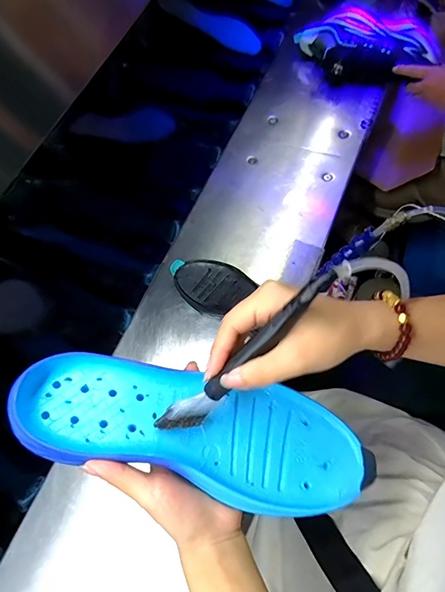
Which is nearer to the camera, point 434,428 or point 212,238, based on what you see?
point 434,428

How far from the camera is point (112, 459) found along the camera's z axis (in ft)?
0.918

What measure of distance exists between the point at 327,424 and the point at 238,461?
0.080 meters

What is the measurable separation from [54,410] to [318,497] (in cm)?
21.6

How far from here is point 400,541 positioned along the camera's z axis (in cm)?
32.8

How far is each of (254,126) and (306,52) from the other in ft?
0.692

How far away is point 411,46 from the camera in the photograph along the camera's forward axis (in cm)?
68.8

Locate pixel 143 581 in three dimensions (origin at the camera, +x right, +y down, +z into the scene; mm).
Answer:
(-99, 361, 488)

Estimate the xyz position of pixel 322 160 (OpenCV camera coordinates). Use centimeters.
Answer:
(18.3, -24.8, 71.0)

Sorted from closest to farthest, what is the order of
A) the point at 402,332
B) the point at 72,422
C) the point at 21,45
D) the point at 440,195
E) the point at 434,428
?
the point at 402,332, the point at 72,422, the point at 21,45, the point at 434,428, the point at 440,195

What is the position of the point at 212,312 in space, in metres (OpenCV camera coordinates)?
(-0.015, 0.025, 0.582)

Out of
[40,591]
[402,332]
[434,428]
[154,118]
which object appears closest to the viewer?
[402,332]

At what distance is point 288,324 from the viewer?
0.251 meters

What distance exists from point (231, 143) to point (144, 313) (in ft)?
1.221

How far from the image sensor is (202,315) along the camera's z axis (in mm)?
591

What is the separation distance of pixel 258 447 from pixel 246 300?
0.435 feet

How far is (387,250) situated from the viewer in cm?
136.1

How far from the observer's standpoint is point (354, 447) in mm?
313

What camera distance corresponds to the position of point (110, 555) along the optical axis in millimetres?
493

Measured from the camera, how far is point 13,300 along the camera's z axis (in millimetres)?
586

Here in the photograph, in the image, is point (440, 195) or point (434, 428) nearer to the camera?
point (434, 428)

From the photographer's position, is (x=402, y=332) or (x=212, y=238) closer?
(x=402, y=332)
